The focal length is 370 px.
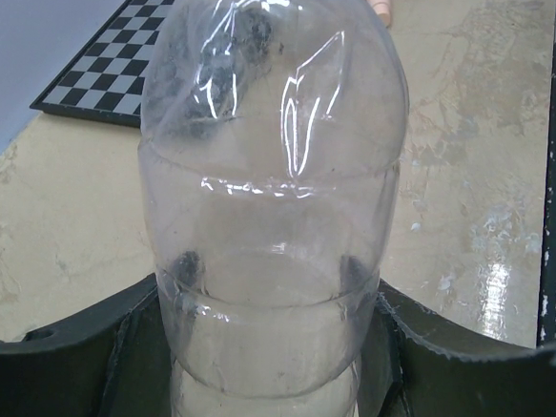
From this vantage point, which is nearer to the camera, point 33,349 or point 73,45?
point 33,349

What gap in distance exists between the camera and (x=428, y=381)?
0.063 metres

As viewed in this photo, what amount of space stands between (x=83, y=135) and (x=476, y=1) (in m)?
0.590

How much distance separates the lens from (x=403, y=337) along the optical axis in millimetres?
77

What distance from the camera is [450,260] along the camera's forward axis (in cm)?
32.9

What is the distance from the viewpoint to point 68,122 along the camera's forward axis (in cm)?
56.4

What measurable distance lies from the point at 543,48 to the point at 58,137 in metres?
0.661

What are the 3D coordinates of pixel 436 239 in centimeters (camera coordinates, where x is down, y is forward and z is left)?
(2.9, 34.3, -14.8)

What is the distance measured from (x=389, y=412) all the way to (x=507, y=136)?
0.387 meters

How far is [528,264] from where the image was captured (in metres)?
0.312

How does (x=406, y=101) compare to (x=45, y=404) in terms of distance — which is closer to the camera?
(x=45, y=404)

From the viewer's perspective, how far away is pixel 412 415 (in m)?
0.071

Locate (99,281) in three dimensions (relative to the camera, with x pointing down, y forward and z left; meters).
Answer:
(0.078, 0.403, 0.191)

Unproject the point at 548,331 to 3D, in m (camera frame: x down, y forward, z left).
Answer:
(0.096, 0.281, -0.212)

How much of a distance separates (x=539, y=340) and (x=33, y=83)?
75.2 centimetres

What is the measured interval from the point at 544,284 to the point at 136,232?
404 millimetres

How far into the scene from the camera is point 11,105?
0.589 meters

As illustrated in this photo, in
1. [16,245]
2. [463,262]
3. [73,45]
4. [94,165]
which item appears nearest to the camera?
[463,262]

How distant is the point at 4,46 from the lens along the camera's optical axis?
0.563 metres

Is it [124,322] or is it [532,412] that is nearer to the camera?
[532,412]

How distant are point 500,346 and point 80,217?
1.582 ft

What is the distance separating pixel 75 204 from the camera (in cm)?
47.1

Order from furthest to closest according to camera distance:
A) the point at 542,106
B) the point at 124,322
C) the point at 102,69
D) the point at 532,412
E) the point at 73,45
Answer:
the point at 73,45, the point at 102,69, the point at 542,106, the point at 124,322, the point at 532,412
